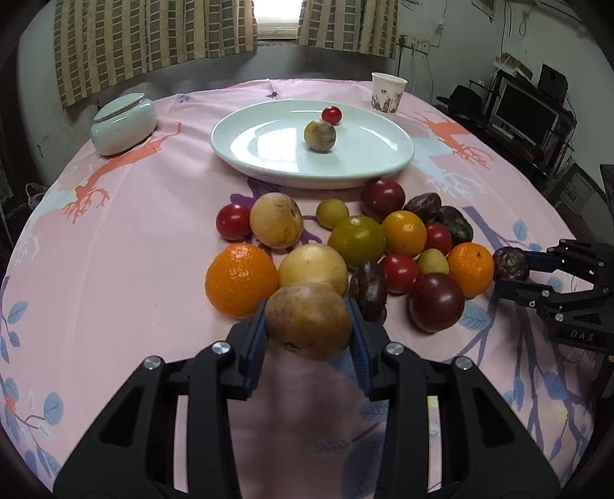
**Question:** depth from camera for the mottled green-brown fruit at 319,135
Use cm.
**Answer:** 25.2 cm from the camera.

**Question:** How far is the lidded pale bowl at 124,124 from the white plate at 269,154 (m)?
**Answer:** 0.271 m

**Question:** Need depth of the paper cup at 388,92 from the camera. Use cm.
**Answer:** 36.1 cm or so.

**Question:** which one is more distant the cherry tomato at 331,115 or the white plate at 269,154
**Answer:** The cherry tomato is more distant.

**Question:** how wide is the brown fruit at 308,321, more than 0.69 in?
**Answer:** Yes.

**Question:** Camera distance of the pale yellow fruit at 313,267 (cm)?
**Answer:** 14.0 cm or so.

